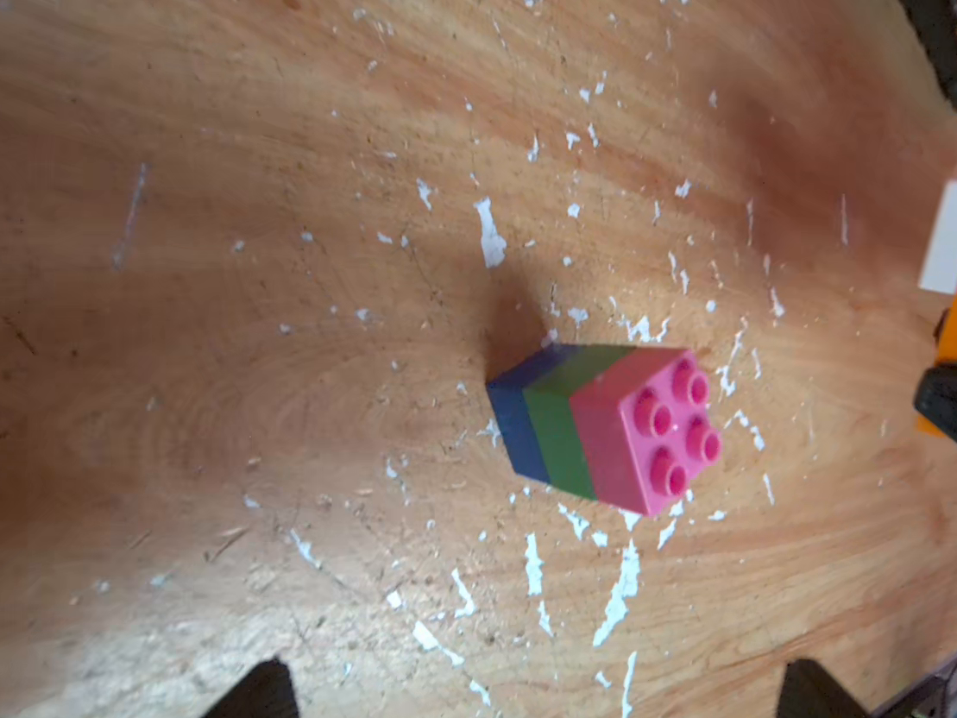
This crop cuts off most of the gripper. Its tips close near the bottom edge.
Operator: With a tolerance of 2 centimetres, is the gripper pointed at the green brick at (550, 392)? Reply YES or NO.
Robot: YES
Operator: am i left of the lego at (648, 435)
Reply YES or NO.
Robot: YES
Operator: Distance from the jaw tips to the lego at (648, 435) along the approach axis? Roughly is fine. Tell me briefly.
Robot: 5 centimetres forward.
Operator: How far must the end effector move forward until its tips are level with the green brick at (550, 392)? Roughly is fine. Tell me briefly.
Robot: Estimated 8 centimetres.
